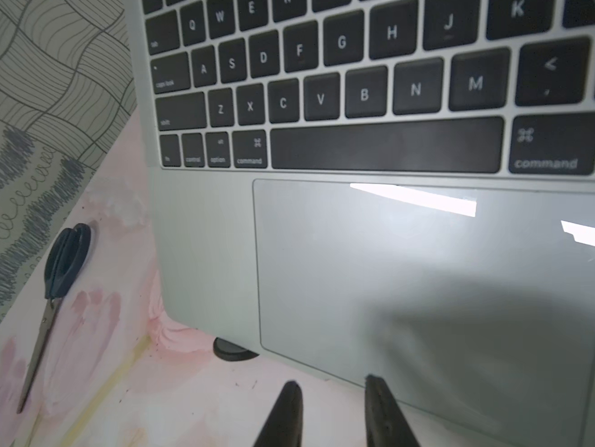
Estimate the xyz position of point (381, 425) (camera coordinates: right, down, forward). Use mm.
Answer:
(20, 45, 71)

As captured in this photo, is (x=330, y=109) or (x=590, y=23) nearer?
(x=590, y=23)

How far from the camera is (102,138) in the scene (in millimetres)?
442

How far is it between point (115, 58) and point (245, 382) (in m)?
0.429

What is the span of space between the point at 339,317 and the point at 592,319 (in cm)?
9.0

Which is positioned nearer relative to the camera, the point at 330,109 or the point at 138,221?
the point at 330,109

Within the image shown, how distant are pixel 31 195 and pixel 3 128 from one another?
0.244 feet

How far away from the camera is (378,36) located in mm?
108

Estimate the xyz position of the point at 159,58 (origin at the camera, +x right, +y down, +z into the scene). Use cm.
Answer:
(-7.3, -8.3, 17.4)

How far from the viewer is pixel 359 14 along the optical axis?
11.0 centimetres

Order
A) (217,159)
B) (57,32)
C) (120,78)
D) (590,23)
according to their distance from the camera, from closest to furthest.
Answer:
(590,23)
(217,159)
(57,32)
(120,78)

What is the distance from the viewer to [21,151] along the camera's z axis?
15.32 inches

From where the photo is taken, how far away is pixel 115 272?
0.294m

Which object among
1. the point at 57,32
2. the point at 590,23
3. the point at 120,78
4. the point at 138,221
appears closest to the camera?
the point at 590,23

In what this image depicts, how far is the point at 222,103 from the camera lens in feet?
0.509

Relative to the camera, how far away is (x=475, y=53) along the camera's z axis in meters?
0.091

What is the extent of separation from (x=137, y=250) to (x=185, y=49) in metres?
0.187

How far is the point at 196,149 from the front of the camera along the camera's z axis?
0.172m

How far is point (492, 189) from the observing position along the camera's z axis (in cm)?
9.4

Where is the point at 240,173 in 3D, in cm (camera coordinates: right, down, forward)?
(-2.8, -2.4, 15.7)

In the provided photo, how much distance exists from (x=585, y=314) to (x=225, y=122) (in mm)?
161

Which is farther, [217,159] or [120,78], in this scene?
[120,78]

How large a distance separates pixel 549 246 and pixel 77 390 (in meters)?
0.328
